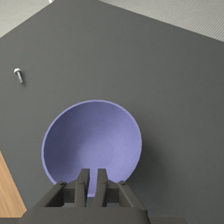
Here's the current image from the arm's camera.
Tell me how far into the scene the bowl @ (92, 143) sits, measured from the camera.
28.9 cm.
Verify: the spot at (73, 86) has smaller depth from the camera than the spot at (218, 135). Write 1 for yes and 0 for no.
0
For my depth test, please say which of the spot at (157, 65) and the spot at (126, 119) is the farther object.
The spot at (157, 65).
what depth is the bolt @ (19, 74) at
38.6 cm.
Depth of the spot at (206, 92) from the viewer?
31.5 cm.
